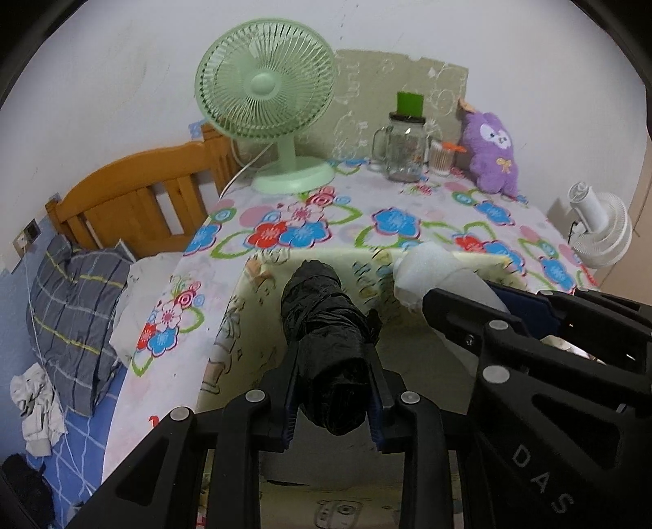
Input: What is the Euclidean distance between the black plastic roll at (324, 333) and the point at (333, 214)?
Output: 12.2in
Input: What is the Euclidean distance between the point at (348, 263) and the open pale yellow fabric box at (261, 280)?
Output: 2.3in
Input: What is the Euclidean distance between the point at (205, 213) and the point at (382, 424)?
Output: 28.6in
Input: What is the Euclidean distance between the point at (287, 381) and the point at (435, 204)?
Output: 16.2in
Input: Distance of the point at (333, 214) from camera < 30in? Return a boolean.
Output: true
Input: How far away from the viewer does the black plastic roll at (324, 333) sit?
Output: 3.8in
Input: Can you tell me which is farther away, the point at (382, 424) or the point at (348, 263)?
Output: the point at (348, 263)
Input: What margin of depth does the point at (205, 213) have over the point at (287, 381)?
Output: 22.0in
